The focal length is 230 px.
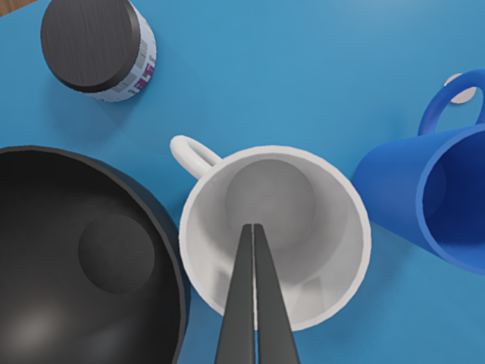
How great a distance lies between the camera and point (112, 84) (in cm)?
18.3

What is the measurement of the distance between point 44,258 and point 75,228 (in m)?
0.038

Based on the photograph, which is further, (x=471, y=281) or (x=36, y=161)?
(x=471, y=281)

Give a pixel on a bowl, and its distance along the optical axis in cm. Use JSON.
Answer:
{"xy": [85, 264], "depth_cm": 22.7}

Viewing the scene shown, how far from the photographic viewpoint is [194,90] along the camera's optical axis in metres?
0.208

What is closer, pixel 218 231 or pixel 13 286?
pixel 218 231

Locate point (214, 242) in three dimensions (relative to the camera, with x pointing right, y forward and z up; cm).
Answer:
(-1.8, 15.4, -4.0)

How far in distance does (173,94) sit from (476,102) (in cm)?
25.1

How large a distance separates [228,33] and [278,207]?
157 millimetres

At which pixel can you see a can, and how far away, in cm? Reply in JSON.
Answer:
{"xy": [98, 47], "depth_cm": 17.9}

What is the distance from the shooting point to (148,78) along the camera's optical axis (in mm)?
205

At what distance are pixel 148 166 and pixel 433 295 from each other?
0.276 m

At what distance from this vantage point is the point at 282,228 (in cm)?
20.4

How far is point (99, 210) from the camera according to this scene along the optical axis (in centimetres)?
22.0

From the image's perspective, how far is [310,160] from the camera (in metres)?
0.100

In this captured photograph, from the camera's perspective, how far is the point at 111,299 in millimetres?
225

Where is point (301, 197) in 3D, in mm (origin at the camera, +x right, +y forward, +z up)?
(51, 200, -13)

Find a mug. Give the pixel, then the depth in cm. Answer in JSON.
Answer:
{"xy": [290, 217], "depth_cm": 20.3}

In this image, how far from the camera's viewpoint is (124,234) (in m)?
0.221
